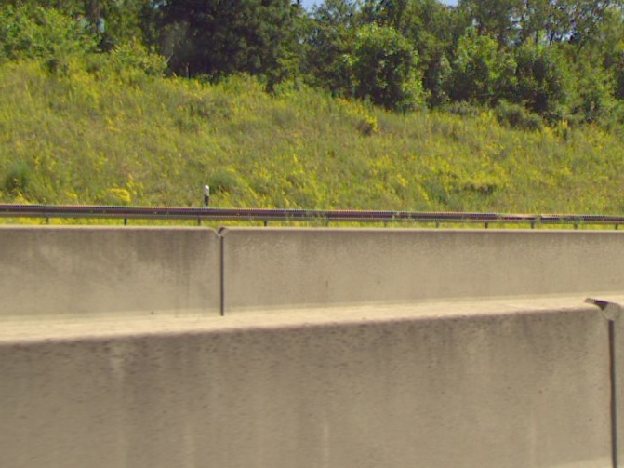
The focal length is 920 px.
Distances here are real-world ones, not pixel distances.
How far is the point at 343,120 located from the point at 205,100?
240 inches

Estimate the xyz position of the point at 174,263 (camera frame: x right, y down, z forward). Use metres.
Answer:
(-1.06, 0.22, 7.15)

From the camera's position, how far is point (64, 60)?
33.1 meters

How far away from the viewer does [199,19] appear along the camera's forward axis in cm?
6665

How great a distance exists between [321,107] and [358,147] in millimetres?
3152

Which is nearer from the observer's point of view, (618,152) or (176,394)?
(176,394)

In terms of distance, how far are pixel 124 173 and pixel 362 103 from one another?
15614mm

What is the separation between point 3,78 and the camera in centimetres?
3141

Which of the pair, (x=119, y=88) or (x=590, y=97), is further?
(x=590, y=97)

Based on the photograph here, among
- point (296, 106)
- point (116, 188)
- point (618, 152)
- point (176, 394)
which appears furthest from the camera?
point (618, 152)

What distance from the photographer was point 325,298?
7.86 m

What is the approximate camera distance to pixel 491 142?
4025cm

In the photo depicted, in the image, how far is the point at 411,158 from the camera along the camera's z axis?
3643cm

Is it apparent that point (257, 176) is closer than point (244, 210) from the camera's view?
No

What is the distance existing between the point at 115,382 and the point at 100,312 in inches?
166

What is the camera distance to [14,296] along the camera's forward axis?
6.55 m

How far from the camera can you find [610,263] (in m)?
9.58

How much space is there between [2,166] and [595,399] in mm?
24932

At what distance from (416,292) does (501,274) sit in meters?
1.03

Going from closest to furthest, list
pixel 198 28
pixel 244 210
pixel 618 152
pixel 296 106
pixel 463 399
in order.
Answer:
1. pixel 463 399
2. pixel 244 210
3. pixel 296 106
4. pixel 618 152
5. pixel 198 28

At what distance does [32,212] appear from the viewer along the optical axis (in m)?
22.2

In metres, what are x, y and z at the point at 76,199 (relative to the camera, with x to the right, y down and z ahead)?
(-6.76, -0.96, 26.57)

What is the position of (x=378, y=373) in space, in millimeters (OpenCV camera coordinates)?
(234, 472, 3236)
